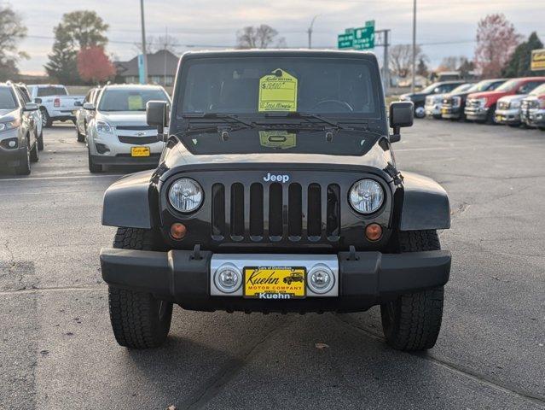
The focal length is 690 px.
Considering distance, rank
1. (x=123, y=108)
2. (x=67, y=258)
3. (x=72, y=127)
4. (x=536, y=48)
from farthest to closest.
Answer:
1. (x=536, y=48)
2. (x=72, y=127)
3. (x=123, y=108)
4. (x=67, y=258)

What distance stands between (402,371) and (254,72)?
2.43m

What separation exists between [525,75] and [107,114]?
165ft

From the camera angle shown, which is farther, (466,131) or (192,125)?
(466,131)

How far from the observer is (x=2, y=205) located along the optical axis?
974cm

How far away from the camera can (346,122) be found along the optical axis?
4.95m

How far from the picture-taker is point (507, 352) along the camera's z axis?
14.1ft

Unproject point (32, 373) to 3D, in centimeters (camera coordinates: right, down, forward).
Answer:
(-137, 96, 396)

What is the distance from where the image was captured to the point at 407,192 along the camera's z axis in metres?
3.98

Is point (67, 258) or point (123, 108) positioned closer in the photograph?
point (67, 258)

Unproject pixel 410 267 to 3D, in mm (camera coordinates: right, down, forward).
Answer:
(730, 331, 3662)

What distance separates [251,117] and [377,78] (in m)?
1.02

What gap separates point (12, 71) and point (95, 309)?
267 feet

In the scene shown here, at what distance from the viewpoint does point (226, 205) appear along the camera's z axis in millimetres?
3799

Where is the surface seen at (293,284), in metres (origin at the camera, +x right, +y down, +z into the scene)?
(0.11, 0.42, 3.62)

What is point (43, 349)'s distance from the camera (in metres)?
4.32

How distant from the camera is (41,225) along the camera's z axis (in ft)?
27.3

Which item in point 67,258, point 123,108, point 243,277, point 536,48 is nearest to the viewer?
point 243,277

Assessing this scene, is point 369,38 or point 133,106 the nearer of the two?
point 133,106

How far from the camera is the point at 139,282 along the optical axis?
3.73 m

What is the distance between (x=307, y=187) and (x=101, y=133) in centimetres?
966

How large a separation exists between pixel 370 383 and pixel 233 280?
3.23 ft

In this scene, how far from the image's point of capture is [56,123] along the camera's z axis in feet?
113
